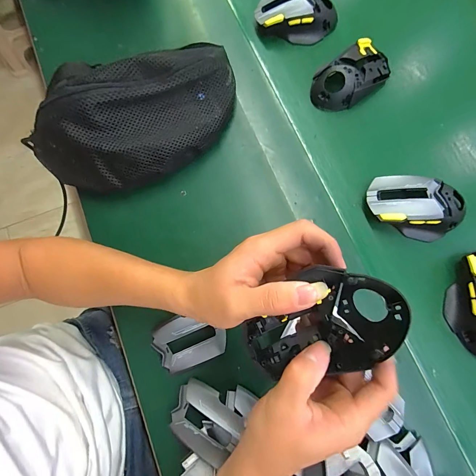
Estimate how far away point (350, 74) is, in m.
0.37
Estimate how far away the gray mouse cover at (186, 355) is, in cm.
32.8
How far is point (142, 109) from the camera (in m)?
0.32
